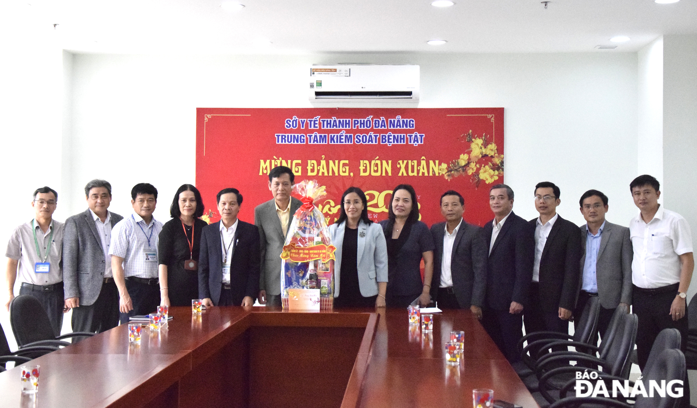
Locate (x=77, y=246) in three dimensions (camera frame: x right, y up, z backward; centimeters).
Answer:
(-207, -33, -457)

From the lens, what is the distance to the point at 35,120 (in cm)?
588

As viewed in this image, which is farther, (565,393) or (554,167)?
(554,167)

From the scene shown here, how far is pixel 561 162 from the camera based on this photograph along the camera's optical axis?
5773mm

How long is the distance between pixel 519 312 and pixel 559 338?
0.58 metres

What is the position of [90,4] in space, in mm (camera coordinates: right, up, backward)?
(-1940, 1507, -4508)

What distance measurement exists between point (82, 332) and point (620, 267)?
3.60m

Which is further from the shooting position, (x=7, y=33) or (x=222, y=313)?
(x=7, y=33)

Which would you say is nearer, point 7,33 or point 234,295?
point 234,295

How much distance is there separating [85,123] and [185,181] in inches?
46.8

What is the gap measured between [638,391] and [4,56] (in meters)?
6.13

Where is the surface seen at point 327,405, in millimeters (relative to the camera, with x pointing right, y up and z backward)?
(-130, -1227, -3643)

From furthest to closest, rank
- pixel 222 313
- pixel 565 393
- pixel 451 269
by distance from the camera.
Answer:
pixel 451 269
pixel 222 313
pixel 565 393

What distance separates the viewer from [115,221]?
16.0 ft

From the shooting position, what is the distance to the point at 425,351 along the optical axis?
2631 mm

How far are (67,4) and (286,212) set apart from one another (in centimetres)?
230

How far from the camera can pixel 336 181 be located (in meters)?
5.84

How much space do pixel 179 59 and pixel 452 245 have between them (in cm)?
343

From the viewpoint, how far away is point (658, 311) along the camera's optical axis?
4160 millimetres

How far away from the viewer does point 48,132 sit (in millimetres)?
5863

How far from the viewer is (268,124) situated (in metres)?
5.89

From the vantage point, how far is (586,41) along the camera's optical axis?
5.41 meters

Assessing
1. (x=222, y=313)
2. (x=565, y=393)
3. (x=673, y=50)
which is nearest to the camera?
(x=565, y=393)
